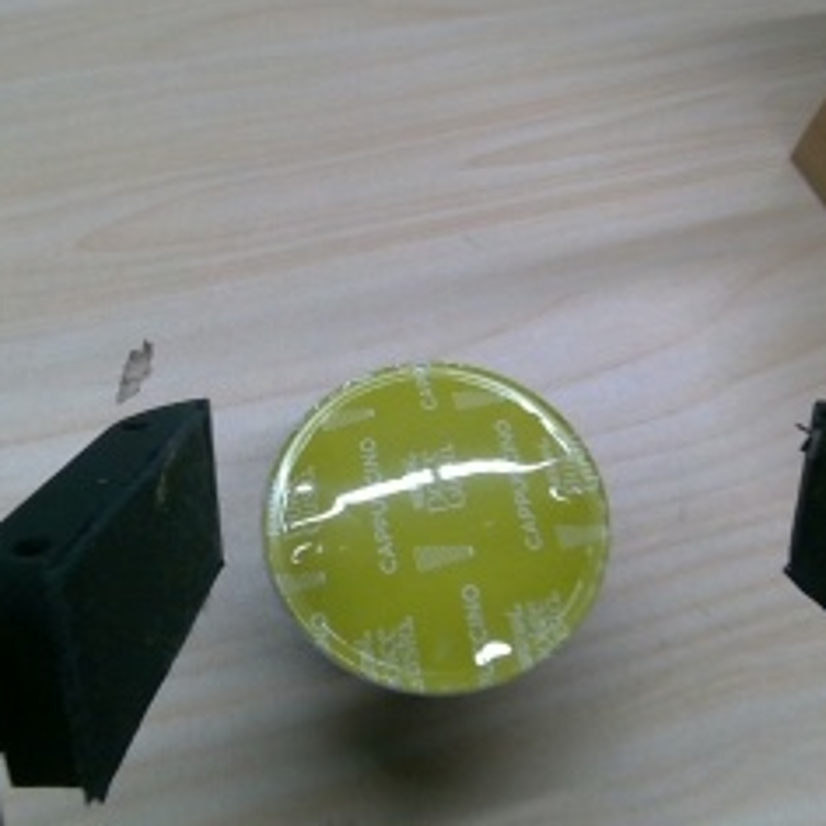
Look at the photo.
What's the minimum gripper opening that fits around the capsule near (x=439, y=523)? Measure in cm.
=> Best guess: 5.1 cm.
